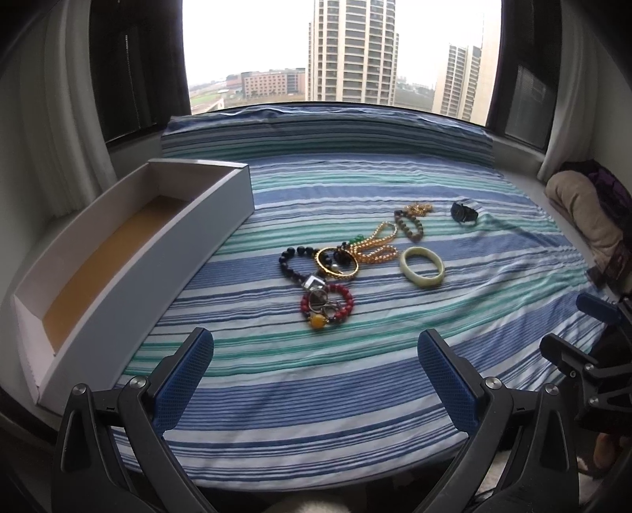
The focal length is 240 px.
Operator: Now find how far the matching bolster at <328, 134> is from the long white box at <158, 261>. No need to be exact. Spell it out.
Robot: twenty-four inches
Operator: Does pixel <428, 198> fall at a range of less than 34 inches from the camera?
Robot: yes
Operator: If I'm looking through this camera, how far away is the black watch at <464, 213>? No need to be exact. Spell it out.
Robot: eighteen inches
